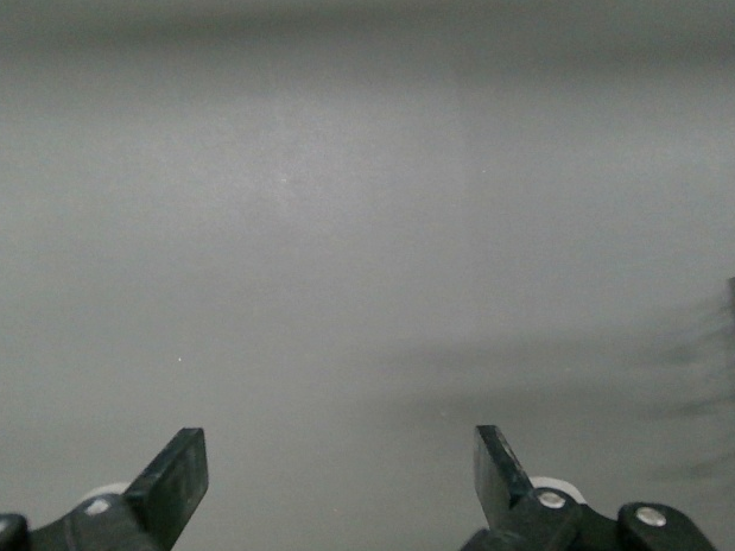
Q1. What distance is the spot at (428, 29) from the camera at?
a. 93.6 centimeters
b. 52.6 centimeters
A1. b

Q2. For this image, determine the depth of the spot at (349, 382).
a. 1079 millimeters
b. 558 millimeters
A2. b

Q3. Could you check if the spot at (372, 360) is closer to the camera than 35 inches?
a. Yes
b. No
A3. a

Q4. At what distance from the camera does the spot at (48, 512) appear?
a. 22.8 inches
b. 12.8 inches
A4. a

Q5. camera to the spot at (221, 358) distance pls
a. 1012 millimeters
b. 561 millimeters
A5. b

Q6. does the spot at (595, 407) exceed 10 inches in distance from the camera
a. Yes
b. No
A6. a

